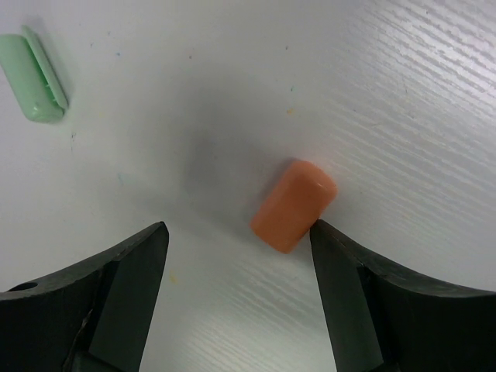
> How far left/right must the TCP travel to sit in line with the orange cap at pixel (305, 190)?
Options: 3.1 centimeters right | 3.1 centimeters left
3.1 centimeters right
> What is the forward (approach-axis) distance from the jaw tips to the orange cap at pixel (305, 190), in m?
0.009 meters
